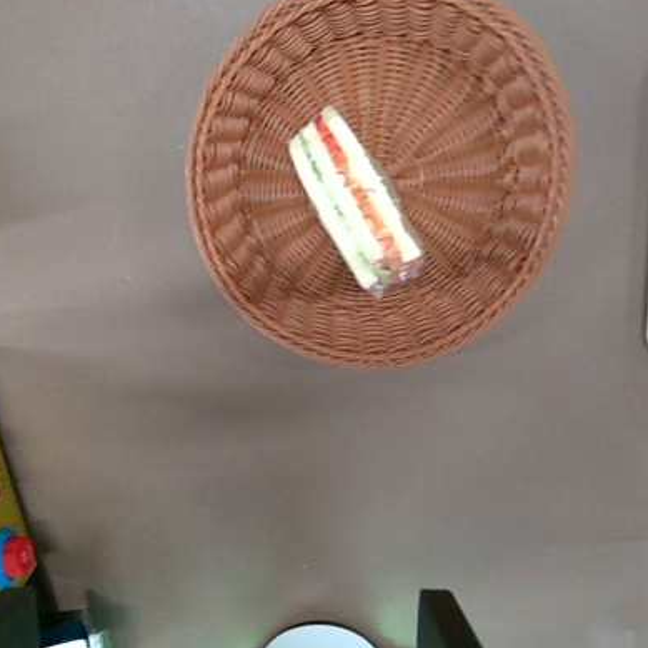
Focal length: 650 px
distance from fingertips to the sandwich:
36.4 cm
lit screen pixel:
no lit screen visible
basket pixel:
x=245, y=232
